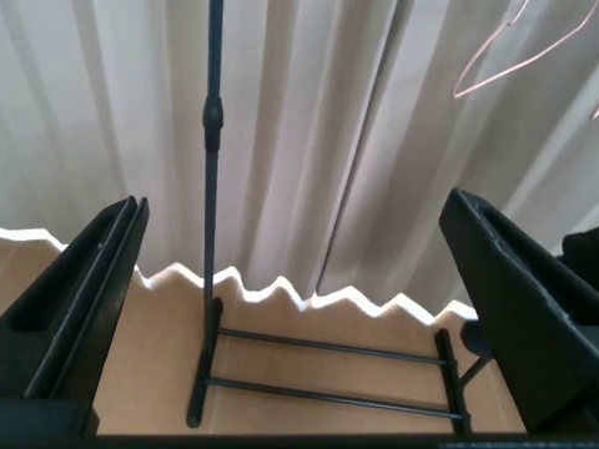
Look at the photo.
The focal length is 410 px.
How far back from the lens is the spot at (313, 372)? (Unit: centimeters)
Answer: 126.4
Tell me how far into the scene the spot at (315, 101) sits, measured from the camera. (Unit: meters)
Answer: 0.943
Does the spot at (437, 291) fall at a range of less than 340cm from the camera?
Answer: yes
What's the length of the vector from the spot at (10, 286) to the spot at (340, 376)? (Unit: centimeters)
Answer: 113.6
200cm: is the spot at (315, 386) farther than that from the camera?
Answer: no
